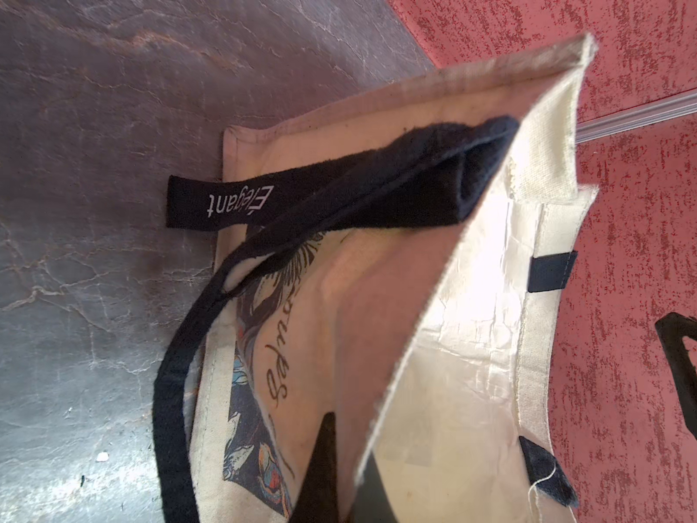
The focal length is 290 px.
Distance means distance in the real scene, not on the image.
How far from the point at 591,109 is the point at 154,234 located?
90.3 cm

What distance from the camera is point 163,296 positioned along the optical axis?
8.69 inches

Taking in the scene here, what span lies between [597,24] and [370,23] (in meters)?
0.394

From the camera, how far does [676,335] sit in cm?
22.6

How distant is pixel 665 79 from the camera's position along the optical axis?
590 millimetres

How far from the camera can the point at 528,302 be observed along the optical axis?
286mm

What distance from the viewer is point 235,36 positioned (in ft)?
0.891

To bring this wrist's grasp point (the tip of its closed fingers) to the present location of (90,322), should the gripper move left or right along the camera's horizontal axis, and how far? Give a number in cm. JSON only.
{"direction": "left", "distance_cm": 16.9}

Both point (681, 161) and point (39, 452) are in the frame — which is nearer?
point (39, 452)

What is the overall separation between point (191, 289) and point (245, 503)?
0.173 m

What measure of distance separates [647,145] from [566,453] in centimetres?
67.3

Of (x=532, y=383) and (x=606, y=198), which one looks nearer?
(x=532, y=383)

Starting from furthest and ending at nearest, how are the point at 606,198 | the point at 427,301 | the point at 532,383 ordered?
1. the point at 606,198
2. the point at 532,383
3. the point at 427,301

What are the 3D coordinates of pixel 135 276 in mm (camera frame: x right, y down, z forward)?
(-155, 10, 208)

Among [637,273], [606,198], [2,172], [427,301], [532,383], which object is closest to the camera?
[427,301]

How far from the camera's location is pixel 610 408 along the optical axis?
633 mm

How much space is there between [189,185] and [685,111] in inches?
37.50

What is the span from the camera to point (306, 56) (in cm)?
33.3

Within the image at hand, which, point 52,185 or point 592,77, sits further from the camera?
point 592,77

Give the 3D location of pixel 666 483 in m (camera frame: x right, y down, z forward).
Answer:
(0.594, 0.390, 0.562)

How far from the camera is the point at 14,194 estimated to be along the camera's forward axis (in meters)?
0.167

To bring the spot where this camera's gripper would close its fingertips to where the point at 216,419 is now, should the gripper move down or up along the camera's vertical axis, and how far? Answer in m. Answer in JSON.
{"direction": "down", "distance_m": 0.072}

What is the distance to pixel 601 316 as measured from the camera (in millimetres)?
670

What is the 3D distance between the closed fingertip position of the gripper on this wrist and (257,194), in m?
0.134

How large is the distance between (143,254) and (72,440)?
0.388 ft

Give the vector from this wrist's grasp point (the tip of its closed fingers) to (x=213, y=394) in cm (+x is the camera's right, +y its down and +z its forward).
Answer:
(-10.8, 5.2, 14.0)

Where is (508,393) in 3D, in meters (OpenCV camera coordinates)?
(0.164, 0.127, 0.305)
